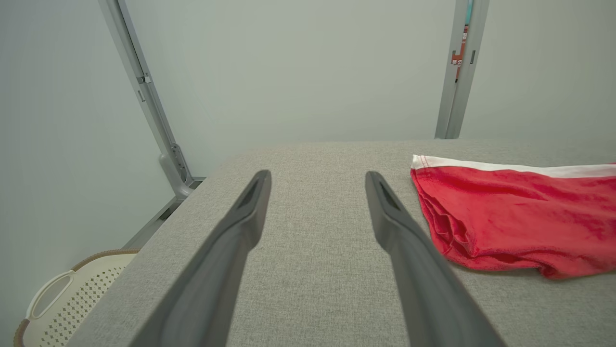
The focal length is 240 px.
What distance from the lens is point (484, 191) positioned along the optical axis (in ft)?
0.927

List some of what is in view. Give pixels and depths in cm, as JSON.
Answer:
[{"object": "perforated cream basket", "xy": [72, 299], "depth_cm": 49.8}]

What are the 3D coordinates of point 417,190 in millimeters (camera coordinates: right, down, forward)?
(145, 32, 308)

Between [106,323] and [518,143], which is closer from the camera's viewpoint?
[106,323]

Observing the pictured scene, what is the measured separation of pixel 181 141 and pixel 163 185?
0.643ft

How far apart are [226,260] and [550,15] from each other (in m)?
0.902

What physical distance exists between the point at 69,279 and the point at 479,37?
3.856 ft

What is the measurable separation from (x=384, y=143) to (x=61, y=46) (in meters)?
0.767

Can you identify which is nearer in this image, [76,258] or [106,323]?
[106,323]

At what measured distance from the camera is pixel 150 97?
2.689 feet

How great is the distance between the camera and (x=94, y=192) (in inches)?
23.63

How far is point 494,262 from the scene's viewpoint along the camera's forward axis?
0.673 feet

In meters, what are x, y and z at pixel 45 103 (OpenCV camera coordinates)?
(-0.584, -0.138, 0.490)

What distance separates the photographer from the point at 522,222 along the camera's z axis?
224 millimetres

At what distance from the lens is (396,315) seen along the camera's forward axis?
7.66 inches

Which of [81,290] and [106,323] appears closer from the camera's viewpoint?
[106,323]

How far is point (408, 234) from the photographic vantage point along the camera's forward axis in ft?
0.249

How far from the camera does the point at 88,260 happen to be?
547 mm
